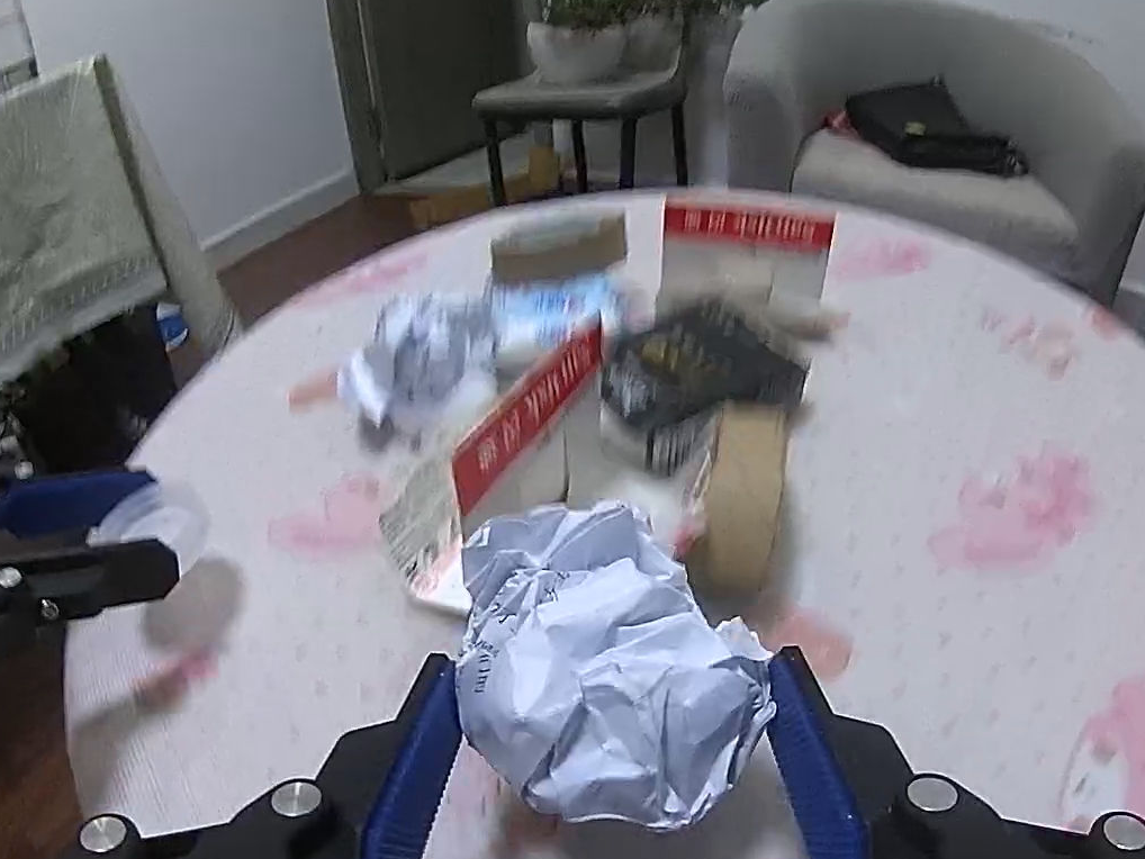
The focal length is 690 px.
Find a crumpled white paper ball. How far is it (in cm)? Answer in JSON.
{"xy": [615, 670], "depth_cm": 10.3}
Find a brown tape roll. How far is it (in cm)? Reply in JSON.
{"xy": [745, 502], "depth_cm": 16.2}
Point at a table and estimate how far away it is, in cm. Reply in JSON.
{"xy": [1009, 625], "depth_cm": 16.4}
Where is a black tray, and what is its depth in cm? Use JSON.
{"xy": [694, 378], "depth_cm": 22.1}
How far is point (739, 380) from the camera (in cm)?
22.0
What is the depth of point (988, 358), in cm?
26.6
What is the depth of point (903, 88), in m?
1.162
